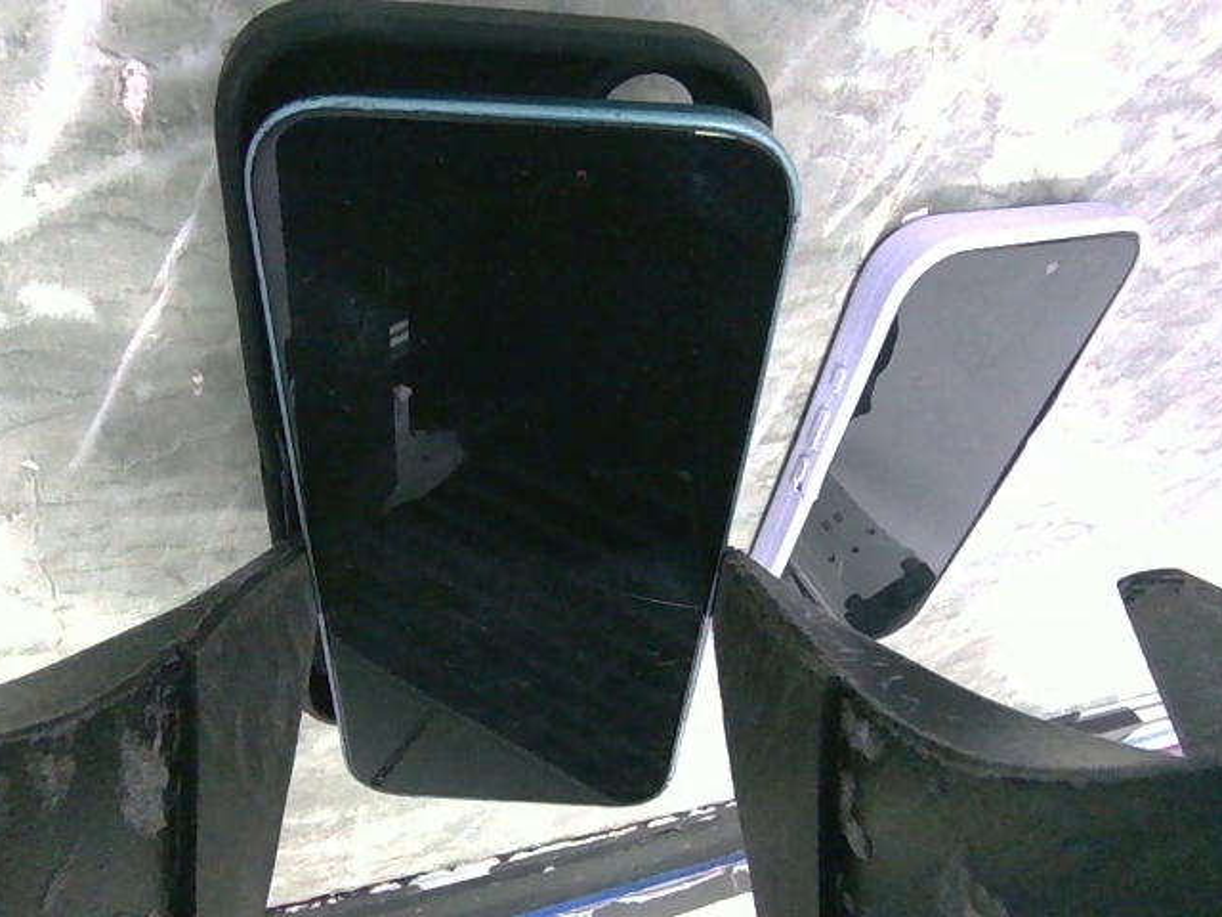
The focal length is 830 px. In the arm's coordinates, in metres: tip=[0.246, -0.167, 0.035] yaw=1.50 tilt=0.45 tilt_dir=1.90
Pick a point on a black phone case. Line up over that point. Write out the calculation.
Black phone case: at (321, 46)
Spot straight below the gripper: (519, 560)
Error right in the picture ≈ -0.019 m
Error up in the picture ≈ 0.084 m
Picture right, in the arm's axes = (cos(yaw), sin(yaw)) = (cos(1.50), sin(1.50)) = (0.071, 0.997)
Picture up, in the arm's axes = (-sin(yaw), cos(yaw)) = (-0.997, 0.071)
Move = error right × picture right + error up × picture up = -0.019 × (0.071, 0.997) + 0.084 × (-0.997, 0.071) = (-0.085, -0.013) m
Goal = tip + move = (0.246, -0.167) + (-0.085, -0.013) = (0.161, -0.180) m
Distance to move = √((-0.085)² + (-0.013)²) = 0.086 m
Lined up before the move (within 0.02 m)? 0.086 ≥ 0.02, so no
